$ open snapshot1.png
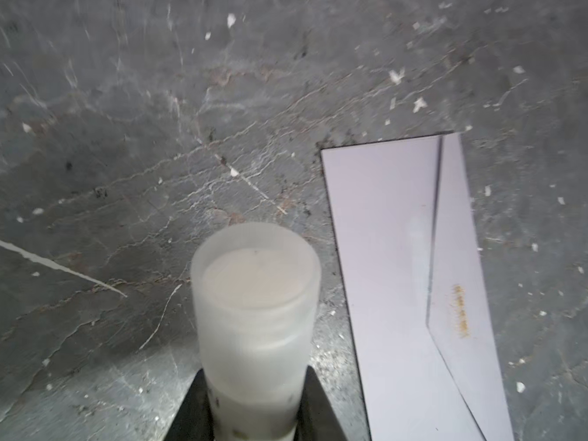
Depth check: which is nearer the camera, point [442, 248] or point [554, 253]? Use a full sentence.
Comparing point [442, 248] with point [554, 253], the nearer to the camera is point [442, 248].

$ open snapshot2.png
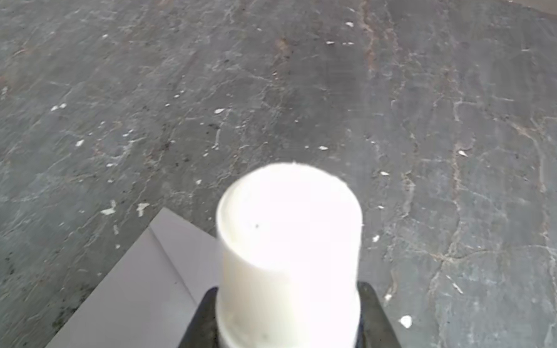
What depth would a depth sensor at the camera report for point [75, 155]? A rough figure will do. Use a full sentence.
The depth of point [75, 155] is 14 inches.

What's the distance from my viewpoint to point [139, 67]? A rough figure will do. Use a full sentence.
From the lens, point [139, 67] is about 17 inches away.

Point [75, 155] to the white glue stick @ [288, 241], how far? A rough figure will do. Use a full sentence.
Measured in 3D, the distance from point [75, 155] to the white glue stick @ [288, 241] is 14 inches.

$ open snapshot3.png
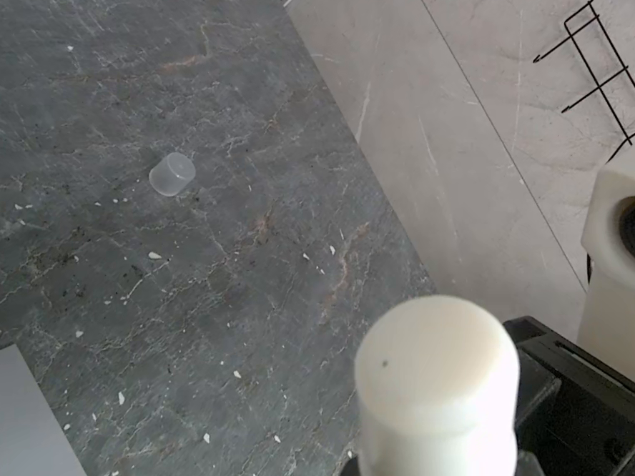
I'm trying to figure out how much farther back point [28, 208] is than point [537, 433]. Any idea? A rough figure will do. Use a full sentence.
Relative to the camera, point [28, 208] is deeper than point [537, 433] by 9 inches.

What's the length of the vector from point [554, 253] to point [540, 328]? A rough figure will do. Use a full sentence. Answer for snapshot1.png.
In the real scene, point [554, 253] and point [540, 328] are separated by 2 inches, point to point.

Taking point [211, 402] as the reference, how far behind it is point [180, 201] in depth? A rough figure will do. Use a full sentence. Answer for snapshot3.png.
Depth-wise, point [180, 201] exceeds point [211, 402] by 3 inches.

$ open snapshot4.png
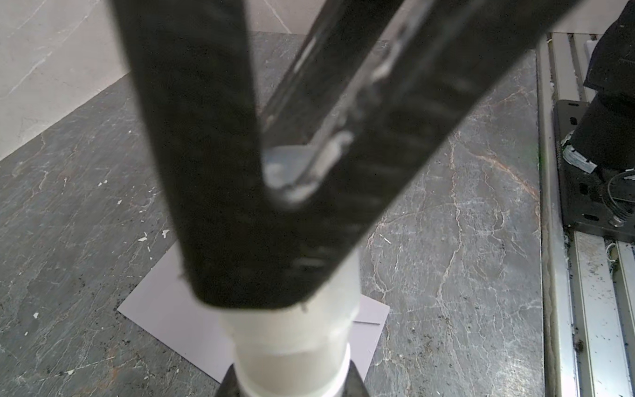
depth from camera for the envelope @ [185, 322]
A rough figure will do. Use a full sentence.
The distance from the camera to the envelope @ [185, 322] is 10 inches.

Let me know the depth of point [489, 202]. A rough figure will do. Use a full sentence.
From the look of it, point [489, 202] is 13 inches from the camera.

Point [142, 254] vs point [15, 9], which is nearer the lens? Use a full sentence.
Of point [142, 254] and point [15, 9], the camera is closer to point [142, 254].

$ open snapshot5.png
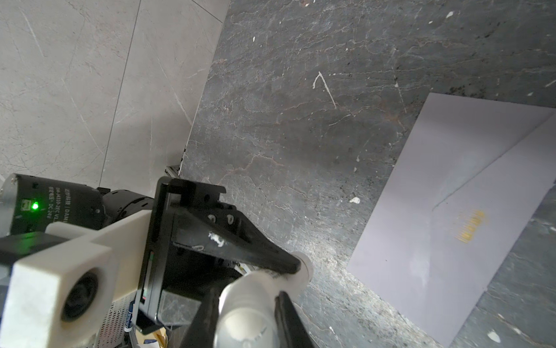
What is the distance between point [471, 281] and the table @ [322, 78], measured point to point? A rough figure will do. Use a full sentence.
Measured point to point, point [471, 281] and the table @ [322, 78] are 11 inches apart.

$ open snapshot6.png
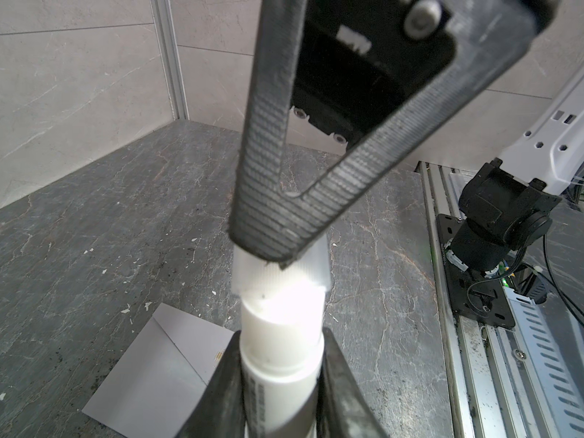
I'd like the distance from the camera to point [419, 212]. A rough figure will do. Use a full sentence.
The depth of point [419, 212] is 19 inches.

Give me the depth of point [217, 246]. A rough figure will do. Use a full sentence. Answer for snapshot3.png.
The camera is separated from point [217, 246] by 18 inches.

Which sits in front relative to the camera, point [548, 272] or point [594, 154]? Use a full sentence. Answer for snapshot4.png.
Depth-wise, of point [548, 272] and point [594, 154], the nearer is point [548, 272].

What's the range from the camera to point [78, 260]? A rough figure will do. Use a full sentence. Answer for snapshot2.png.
Point [78, 260] appears at a camera distance of 12 inches.

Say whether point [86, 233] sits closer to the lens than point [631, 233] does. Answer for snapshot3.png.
no

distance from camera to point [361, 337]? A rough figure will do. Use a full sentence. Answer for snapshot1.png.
The distance from the camera to point [361, 337] is 7 inches.

